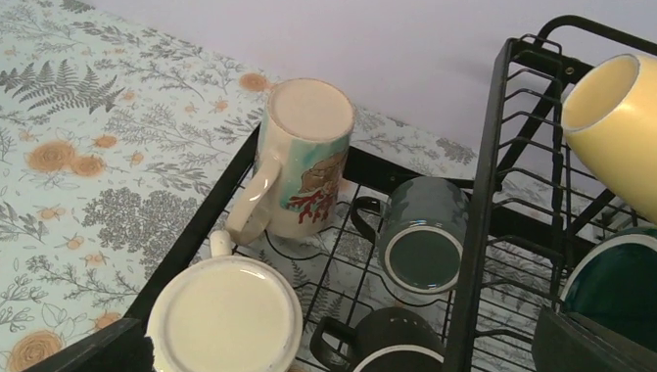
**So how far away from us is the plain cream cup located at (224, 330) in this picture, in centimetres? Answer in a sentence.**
The plain cream cup located at (224, 330) is at a depth of 28.1 cm.

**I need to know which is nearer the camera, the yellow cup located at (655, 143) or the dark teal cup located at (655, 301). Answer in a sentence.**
Of the yellow cup located at (655, 143) and the dark teal cup located at (655, 301), nearest the camera position is the dark teal cup.

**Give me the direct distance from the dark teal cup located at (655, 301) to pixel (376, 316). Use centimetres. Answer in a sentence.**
A string stretched from the dark teal cup located at (655, 301) to pixel (376, 316) would measure 21.0 cm.

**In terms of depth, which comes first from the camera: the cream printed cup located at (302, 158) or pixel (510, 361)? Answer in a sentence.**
Between pixel (510, 361) and the cream printed cup located at (302, 158), the nearer to the camera turns out to be the cream printed cup located at (302, 158).

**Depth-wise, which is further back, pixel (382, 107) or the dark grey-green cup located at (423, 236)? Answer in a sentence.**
In this photo, of pixel (382, 107) and the dark grey-green cup located at (423, 236), the more distant one is pixel (382, 107).

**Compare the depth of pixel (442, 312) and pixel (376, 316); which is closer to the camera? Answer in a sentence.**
Looking at pixel (442, 312) and pixel (376, 316), what sits nearer the lens is pixel (376, 316).

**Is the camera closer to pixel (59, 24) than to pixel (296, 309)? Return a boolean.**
false

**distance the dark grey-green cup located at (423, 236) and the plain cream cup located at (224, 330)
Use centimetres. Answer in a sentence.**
The distance separating the dark grey-green cup located at (423, 236) and the plain cream cup located at (224, 330) is roughly 18.0 cm.

